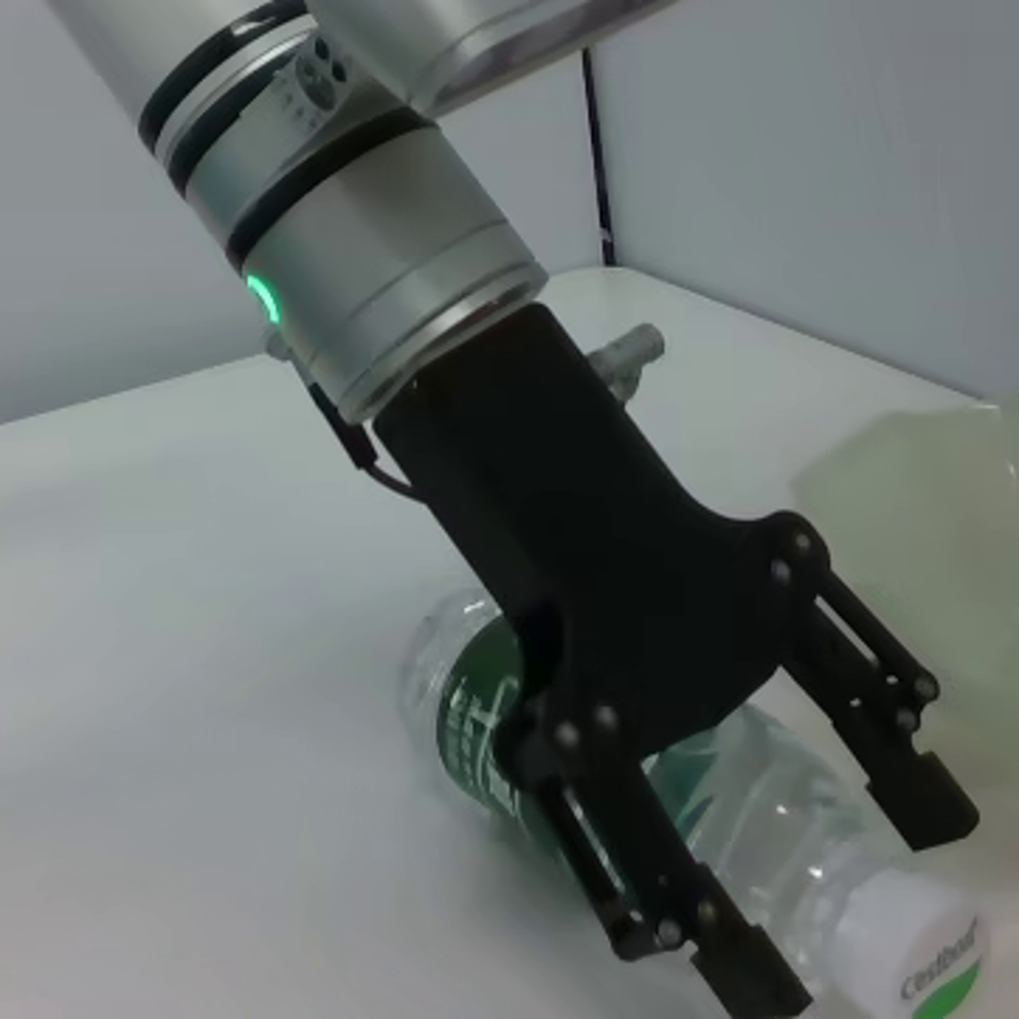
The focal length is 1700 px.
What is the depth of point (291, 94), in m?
0.370
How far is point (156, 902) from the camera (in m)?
0.474
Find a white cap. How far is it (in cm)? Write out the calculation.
Location: (913, 938)
Opposite edges: (839, 923), (975, 977)
Apparent size = sqrt((975 - 839)**2 + (977 - 923)**2) = 146 px
Actual size ~ 3.0 cm
Depth = focal length * actual size / apparent size = 1700 * 3.0 / 146 = 34.9 cm
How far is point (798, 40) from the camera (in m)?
0.776
